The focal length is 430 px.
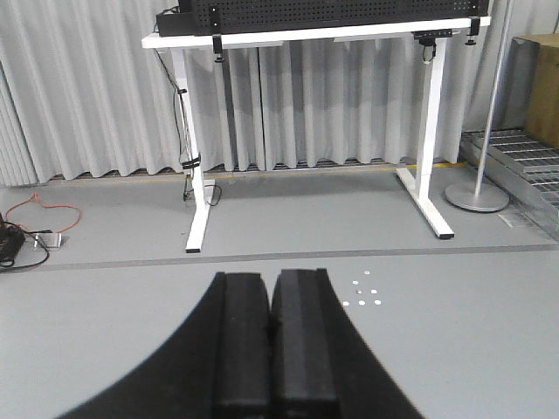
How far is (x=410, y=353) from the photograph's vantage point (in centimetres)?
123.7

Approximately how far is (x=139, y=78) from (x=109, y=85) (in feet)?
0.524

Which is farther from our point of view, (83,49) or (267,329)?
(83,49)

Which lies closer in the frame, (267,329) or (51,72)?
(267,329)

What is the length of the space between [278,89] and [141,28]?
737 millimetres

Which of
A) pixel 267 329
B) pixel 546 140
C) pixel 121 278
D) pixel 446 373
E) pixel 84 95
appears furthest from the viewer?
pixel 84 95

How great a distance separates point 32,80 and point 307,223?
1577 mm

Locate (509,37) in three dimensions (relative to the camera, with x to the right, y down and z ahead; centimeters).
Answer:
(124.3, -78.9, 224.3)

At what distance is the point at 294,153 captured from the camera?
93.88 inches

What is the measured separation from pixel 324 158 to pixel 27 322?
163.5cm

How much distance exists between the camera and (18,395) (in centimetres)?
118.8

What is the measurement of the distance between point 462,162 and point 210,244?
1.498 metres

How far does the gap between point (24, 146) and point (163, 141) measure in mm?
735

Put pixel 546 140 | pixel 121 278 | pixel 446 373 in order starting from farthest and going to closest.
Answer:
pixel 546 140 > pixel 121 278 > pixel 446 373

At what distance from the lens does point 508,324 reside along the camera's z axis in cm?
131.0

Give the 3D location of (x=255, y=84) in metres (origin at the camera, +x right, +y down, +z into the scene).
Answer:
(-0.072, -0.542, 2.197)

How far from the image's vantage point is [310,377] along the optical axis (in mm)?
81

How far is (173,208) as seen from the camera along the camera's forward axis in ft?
6.918

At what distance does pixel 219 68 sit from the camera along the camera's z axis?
2156 mm

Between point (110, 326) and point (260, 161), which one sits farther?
point (260, 161)

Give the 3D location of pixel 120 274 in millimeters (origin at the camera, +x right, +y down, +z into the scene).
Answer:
(-569, 322, 1647)

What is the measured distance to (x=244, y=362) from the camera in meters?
0.087

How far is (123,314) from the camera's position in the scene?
144.7cm
